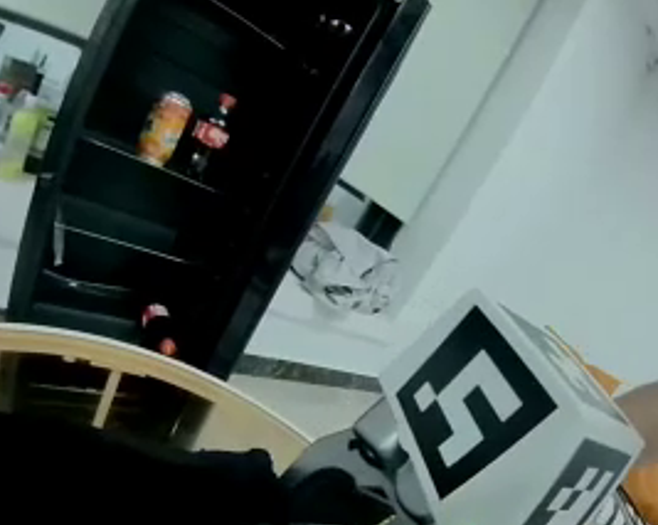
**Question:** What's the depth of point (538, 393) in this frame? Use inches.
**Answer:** 3.9 in

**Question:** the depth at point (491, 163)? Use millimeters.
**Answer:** 1577 mm

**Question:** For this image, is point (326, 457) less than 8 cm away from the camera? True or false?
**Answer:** false

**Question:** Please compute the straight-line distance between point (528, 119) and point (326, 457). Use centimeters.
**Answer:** 178.3 cm

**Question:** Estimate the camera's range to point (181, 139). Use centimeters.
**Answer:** 65.7 cm

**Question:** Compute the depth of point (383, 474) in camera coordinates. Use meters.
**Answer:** 0.157 m

